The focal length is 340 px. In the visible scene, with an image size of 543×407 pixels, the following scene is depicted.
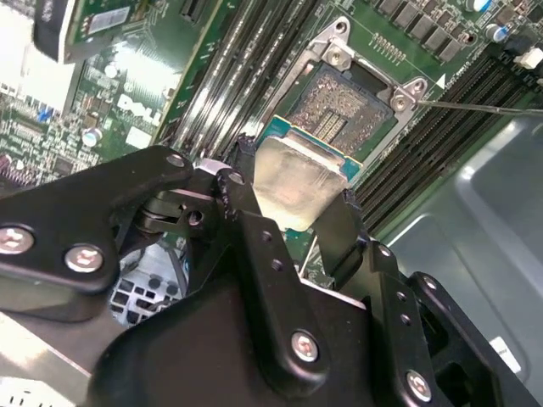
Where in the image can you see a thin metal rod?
[475,107]

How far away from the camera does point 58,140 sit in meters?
0.208

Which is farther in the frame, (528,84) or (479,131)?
(479,131)

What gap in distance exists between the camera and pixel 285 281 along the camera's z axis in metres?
0.075

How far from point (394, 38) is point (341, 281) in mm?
131

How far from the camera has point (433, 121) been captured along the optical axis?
0.198 meters

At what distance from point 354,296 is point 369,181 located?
5.15 inches

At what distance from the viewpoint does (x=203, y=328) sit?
0.206ft

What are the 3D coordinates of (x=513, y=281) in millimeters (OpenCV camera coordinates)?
(118, 38, 161)

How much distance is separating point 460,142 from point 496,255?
0.072 metres

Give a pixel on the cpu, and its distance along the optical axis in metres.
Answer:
(299,180), 0.146 metres

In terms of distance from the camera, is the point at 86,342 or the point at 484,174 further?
the point at 484,174

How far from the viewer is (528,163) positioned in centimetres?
18.5

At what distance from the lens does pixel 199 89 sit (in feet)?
0.612

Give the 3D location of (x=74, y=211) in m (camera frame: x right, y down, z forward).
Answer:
(-0.040, 0.002, 0.069)

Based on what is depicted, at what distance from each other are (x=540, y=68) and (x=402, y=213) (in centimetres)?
11.2

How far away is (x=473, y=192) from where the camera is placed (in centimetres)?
20.6

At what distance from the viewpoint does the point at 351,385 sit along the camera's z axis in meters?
0.068

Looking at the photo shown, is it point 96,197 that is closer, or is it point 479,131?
point 96,197
